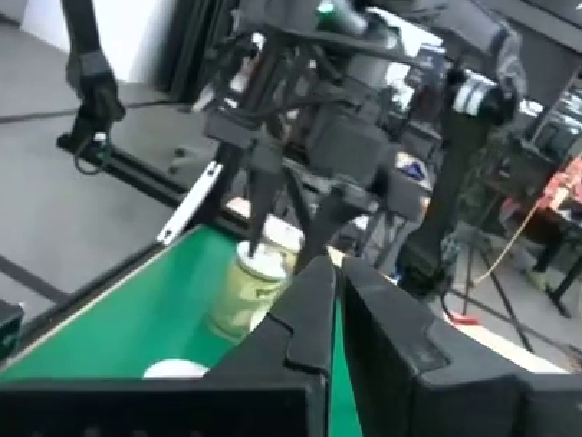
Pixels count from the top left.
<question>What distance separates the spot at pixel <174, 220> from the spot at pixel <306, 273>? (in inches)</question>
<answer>24.1</answer>
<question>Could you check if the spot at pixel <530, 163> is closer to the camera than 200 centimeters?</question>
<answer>No</answer>
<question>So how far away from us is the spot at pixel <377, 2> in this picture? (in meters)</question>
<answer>0.338</answer>
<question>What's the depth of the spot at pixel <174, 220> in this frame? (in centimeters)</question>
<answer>68.3</answer>
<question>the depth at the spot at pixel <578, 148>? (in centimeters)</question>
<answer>393.0</answer>
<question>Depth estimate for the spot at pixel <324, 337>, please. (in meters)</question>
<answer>0.069</answer>
